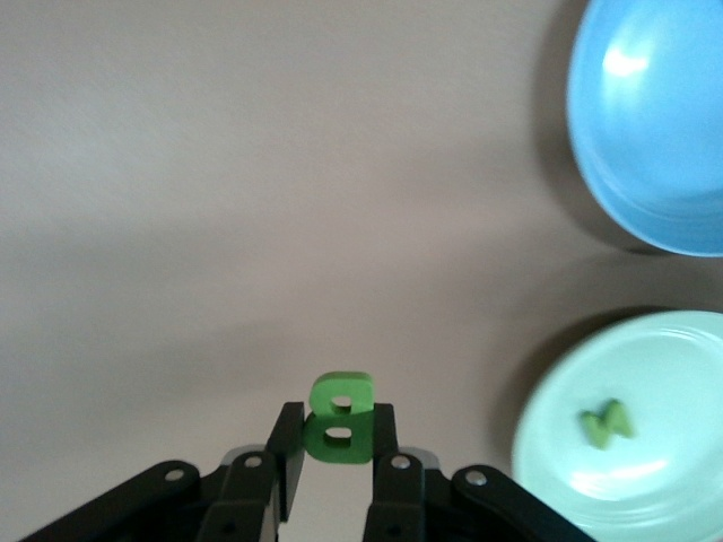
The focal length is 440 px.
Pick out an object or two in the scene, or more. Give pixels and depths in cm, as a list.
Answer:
- green letter [340, 394]: 15.1 cm

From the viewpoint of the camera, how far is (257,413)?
0.310m

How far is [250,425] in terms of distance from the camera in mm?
312

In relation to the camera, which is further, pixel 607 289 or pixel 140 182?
pixel 607 289

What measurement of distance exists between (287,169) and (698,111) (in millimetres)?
246

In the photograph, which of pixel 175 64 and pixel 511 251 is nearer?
pixel 175 64

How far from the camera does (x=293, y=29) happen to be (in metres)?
0.242

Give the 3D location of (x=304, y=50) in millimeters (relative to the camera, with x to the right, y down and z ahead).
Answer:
(-34, -127, 245)

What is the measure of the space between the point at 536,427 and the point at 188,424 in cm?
24.6

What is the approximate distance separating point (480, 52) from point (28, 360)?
35.0 cm

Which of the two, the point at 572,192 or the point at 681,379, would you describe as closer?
the point at 572,192

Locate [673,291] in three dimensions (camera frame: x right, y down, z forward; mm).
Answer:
(209, 11, 294)

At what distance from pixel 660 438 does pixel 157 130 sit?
402 millimetres

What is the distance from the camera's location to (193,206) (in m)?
0.268

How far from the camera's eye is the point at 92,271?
27.7 cm

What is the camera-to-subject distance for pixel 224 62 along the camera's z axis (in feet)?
0.806

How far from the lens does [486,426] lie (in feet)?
1.045

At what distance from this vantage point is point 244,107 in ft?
0.829
